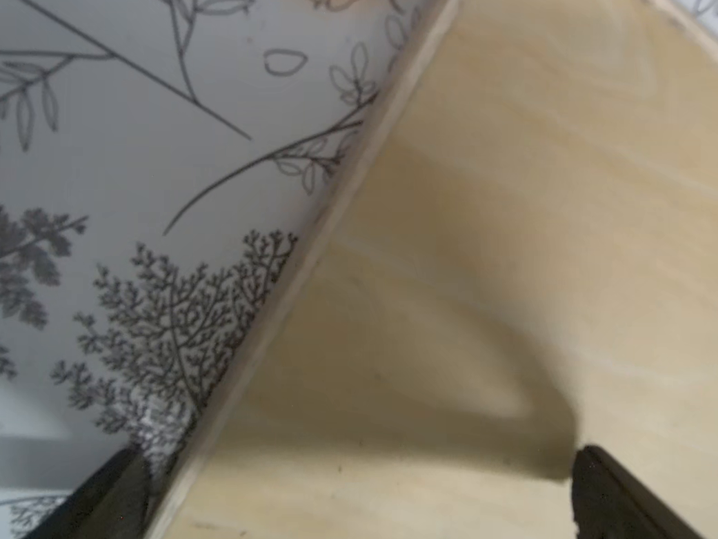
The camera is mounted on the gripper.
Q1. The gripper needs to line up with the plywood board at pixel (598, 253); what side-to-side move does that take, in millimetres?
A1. right: 48

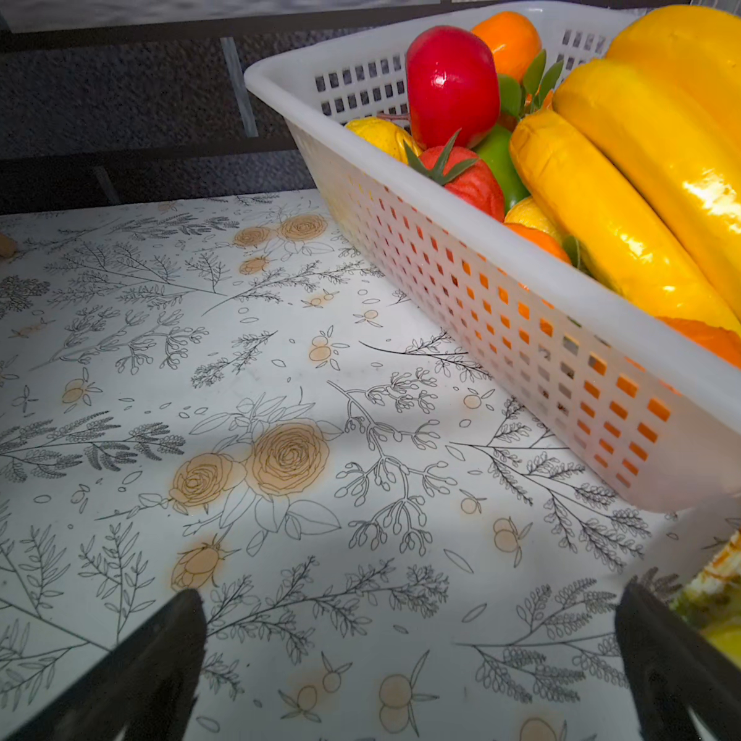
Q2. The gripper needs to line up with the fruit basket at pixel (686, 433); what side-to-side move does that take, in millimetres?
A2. right: 77

